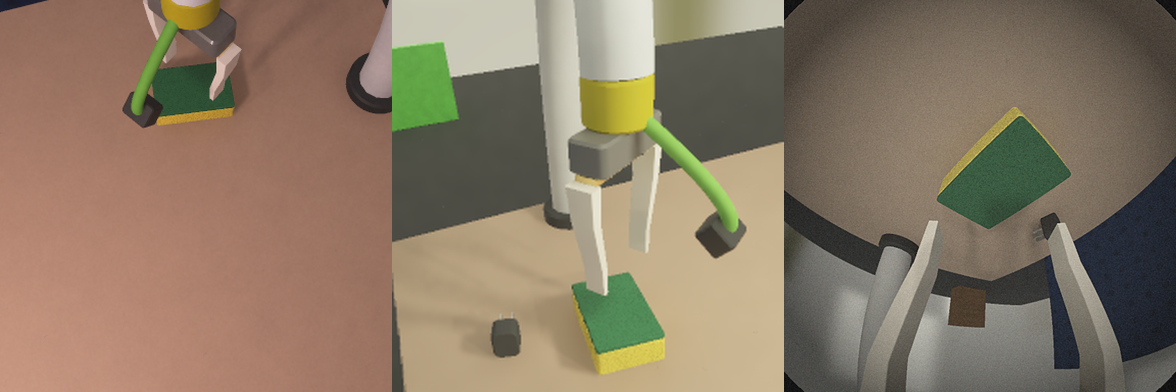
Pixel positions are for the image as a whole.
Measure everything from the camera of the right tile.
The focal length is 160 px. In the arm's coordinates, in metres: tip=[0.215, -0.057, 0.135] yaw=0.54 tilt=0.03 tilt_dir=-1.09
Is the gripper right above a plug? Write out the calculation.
Plug: pixel (1047, 227)
Going straight down, the gripper lands at: (996, 184)
Gap right in the picture ≈ 0.075 m
Gap up in the picture ≈ -0.080 m
Picture right, in the arm's axes = (cos(yaw), sin(yaw)) = (cos(0.54), sin(0.54)) = (0.858, 0.514)
Picture up, in the arm's axes = (-sin(yaw), cos(yaw)) = (-0.514, 0.858)
Move = gap right * picture right + gap up * picture up = 0.075 * (0.858, 0.514) + (-0.080) * (-0.514, 0.858) = (0.105, -0.030) m
Target = tip + move = (0.215, -0.057) + (0.105, -0.030) = (0.320, -0.087) m
Distance to move = sqrt(0.105^2 + (-0.030)^2) = 0.109 m
Lined up (within 0.02 m)? 0.109 >= 0.02, so no
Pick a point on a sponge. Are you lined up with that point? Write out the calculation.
Sponge: pixel (1003, 172)
Going straight down, the gripper lands at: (996, 184)
Gap right in the picture ≈ 0.005 m
Gap up in the picture ≈ 0.012 m
Picture right, in the arm's axes = (cos(yaw), sin(yaw)) = (cos(0.54), sin(0.54)) = (0.858, 0.514)
Picture up, in the arm's axes = (-sin(yaw), cos(yaw)) = (-0.514, 0.858)
Move = gap right * picture right + gap up * picture up = 0.005 * (0.858, 0.514) + 0.012 * (-0.514, 0.858) = (-0.002, 0.013) m
Target = tip + move = (0.215, -0.057) + (-0.002, 0.013) = (0.213, -0.044) m
Distance to move = sqrt((-0.002)^2 + 0.013^2) = 0.013 m
Lined up (within 0.02 m)? 0.013 < 0.02, so yes
